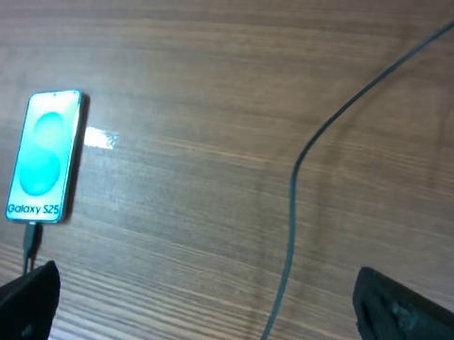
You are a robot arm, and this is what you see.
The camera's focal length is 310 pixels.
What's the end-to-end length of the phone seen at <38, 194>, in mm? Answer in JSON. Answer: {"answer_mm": 141}
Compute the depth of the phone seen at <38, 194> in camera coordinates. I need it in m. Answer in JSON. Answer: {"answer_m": 0.311}
